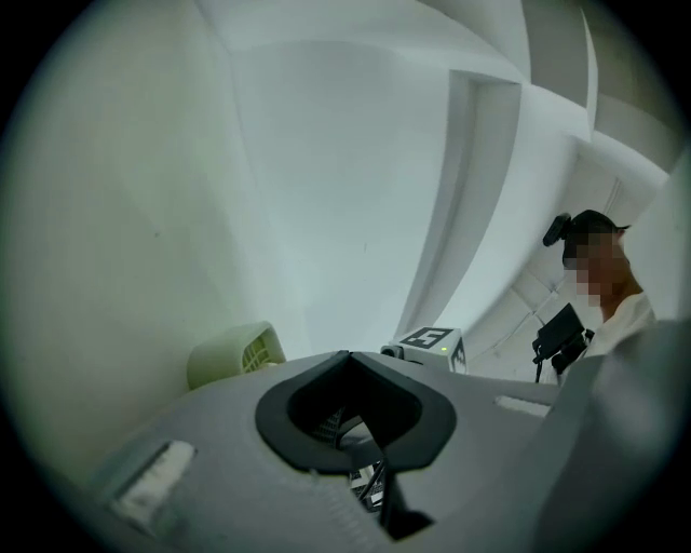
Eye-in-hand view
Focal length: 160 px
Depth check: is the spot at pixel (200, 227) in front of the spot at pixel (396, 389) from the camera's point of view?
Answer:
No.
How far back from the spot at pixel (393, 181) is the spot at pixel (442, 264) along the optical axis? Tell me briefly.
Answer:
My estimate is 33.6 cm.
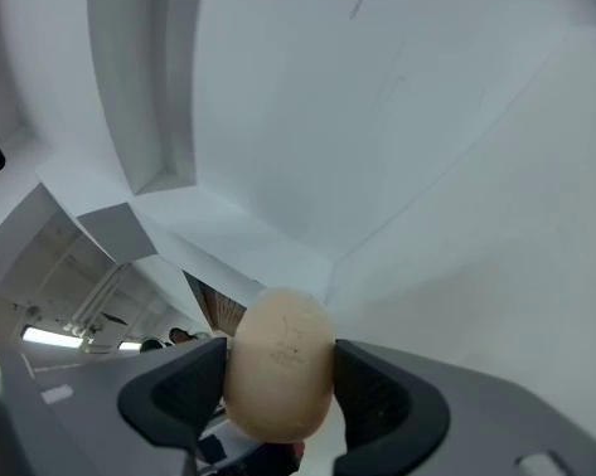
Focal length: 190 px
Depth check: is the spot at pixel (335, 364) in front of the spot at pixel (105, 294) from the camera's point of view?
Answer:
Yes.
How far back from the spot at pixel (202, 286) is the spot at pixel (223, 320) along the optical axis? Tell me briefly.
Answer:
My estimate is 110.6 cm.
